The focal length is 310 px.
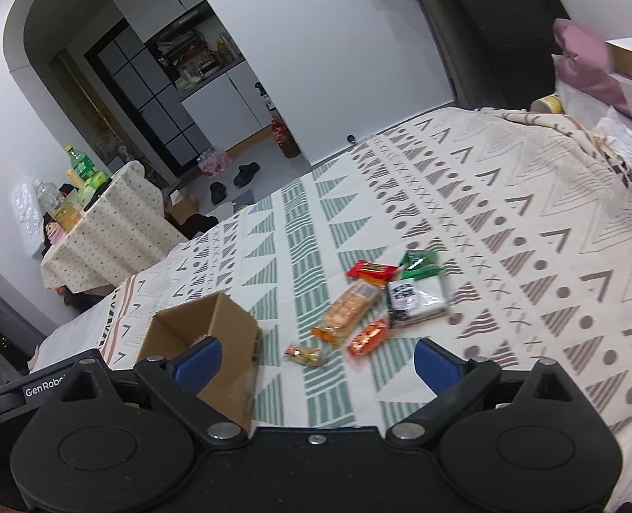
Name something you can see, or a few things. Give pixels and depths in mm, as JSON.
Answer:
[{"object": "red bar", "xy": [372, 269], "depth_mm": 409}, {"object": "green packet", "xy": [419, 264], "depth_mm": 357}, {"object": "small orange packet", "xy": [370, 336], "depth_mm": 331}, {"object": "long orange cracker pack", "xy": [348, 311], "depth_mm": 369}, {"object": "small peanut-looking packet", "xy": [307, 354], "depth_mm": 364}]

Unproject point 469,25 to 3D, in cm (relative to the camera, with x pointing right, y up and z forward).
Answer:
(34.2, 52.4, 49.8)

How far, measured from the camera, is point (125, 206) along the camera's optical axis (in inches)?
36.93

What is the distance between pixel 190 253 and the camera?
2.508 ft

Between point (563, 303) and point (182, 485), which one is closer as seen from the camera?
point (182, 485)

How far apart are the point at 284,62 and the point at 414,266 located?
1.379 metres

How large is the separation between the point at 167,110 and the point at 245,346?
10.885ft

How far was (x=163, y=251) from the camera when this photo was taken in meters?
1.083

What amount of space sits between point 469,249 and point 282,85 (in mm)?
1372

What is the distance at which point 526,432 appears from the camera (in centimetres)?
4.6

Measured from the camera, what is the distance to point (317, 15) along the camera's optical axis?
1.171 m

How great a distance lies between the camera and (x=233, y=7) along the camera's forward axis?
1.087m

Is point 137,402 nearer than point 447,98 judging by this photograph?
Yes

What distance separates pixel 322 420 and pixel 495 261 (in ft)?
0.899

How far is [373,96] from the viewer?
58.32 inches

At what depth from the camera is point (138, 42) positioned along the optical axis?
2.261m

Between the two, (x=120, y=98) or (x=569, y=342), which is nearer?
(x=569, y=342)

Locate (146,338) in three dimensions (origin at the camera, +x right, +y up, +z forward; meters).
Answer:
(-0.256, -0.122, 0.414)
